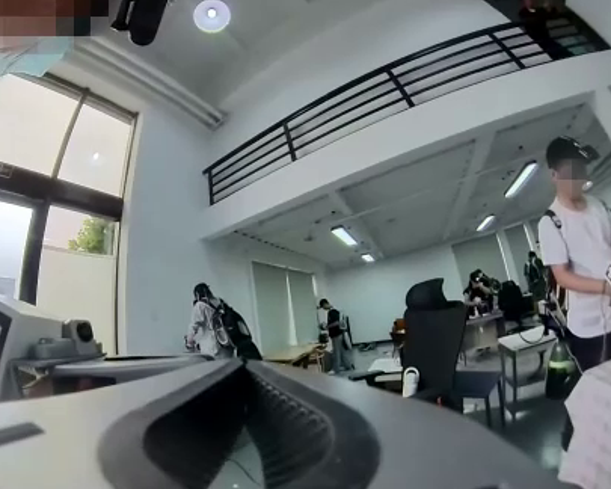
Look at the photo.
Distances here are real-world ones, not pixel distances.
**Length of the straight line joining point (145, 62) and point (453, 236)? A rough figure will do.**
24 ft.

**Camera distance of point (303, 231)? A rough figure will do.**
14 ft.

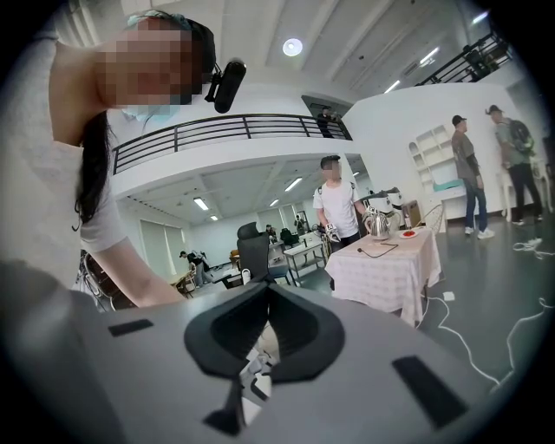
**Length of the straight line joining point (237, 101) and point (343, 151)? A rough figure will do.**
10 ft.

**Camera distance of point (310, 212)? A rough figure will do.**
19 ft.

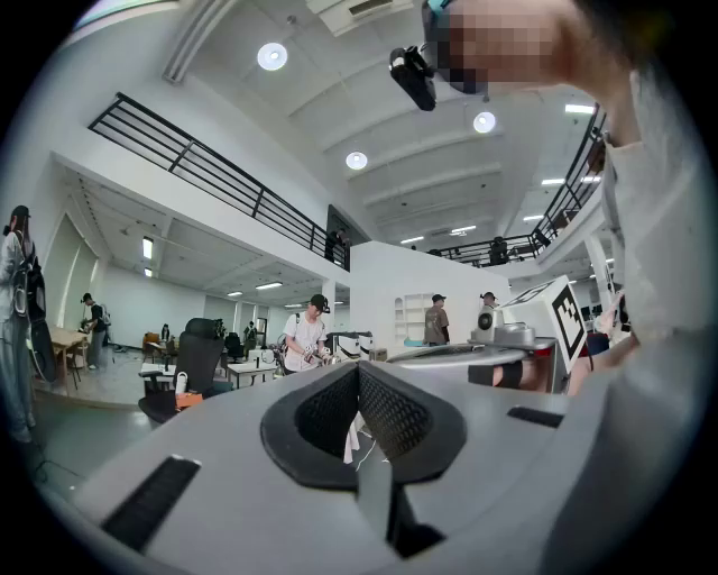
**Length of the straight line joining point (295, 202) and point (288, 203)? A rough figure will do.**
1 ft.

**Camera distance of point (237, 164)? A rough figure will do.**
8 ft.

